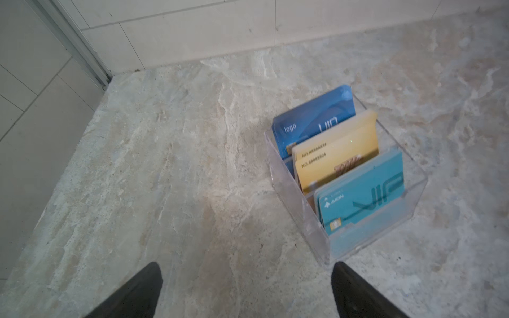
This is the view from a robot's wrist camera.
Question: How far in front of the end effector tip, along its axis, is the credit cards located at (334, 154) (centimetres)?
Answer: Around 9 centimetres forward.

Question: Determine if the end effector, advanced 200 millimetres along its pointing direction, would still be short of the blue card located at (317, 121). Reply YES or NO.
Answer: NO

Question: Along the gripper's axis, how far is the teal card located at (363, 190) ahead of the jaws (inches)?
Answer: 3 inches in the pointing direction.

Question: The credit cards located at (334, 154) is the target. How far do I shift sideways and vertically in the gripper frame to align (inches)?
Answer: It's 3 inches right and 1 inch up in the gripper's frame.

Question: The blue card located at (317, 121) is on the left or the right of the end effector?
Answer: I'd say right.

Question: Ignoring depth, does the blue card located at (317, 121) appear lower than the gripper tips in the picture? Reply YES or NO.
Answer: NO.

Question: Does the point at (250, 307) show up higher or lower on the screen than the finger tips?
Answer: In the photo, the point at (250, 307) appears lower than the finger tips.

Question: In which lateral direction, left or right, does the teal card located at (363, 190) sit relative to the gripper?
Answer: The answer is right.

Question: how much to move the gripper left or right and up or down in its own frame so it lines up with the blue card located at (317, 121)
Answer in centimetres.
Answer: The sideways and vertical offset from the gripper's axis to the blue card located at (317, 121) is 7 centimetres right and 5 centimetres up.

